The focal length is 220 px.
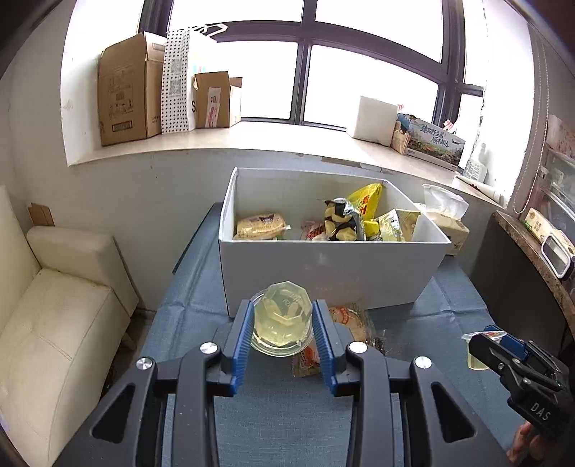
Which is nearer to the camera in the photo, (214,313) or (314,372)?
(314,372)

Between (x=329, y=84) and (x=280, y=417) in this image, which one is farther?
(x=329, y=84)

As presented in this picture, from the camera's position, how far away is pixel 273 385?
200 mm

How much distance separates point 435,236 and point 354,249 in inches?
6.16

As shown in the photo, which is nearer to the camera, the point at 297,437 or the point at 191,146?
the point at 297,437

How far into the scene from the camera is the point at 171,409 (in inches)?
6.27

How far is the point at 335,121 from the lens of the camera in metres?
0.874

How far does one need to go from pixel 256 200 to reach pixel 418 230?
10.94 inches

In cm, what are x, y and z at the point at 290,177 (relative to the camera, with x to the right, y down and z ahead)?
(1.2, -12.2, 36.4)

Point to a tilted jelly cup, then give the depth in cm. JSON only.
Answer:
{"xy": [282, 318], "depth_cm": 10.7}

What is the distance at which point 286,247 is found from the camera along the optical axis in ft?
0.653

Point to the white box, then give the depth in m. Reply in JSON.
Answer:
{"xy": [323, 273], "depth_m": 0.226}

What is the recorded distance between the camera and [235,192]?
35.2cm

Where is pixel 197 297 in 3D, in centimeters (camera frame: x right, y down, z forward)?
(-11.7, 6.6, 28.0)

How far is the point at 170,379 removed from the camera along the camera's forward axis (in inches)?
2.47

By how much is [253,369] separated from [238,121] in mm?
886

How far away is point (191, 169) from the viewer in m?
0.449

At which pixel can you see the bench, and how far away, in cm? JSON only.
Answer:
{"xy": [431, 323], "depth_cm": 26.9}

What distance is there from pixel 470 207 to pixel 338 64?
78.5cm

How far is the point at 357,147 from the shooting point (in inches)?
22.79
